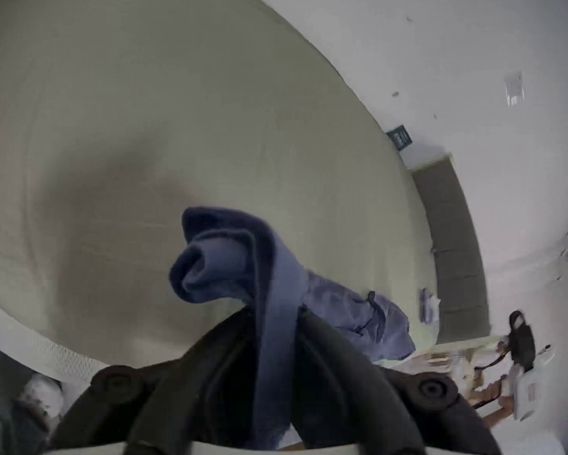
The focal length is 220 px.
I'd like the distance from the camera to the spot at pixel 93,282. Answer in cm. Format: JSON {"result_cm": 14}
is the spot at pixel 424,347 closer than 30 cm to the camera
Format: JSON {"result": false}
What's the z-distance of the spot at pixel 413,36 from the camera (cm)? Format: JSON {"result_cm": 62}
Depth-wise, which is further back, the spot at pixel 391,140 or the spot at pixel 312,223? Format: JSON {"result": "spot at pixel 391,140"}
So which is further, the spot at pixel 432,193 or the spot at pixel 370,57? Format: JSON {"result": "spot at pixel 432,193"}
